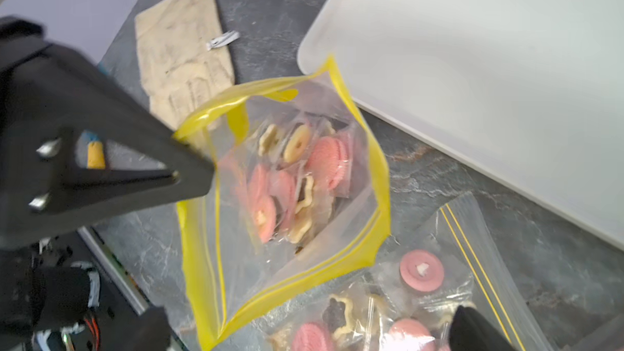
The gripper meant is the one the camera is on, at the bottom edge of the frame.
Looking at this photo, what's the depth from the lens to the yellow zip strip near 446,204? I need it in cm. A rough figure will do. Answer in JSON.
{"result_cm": 29}

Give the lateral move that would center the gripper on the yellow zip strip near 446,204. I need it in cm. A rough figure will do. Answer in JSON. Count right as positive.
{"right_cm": 11}

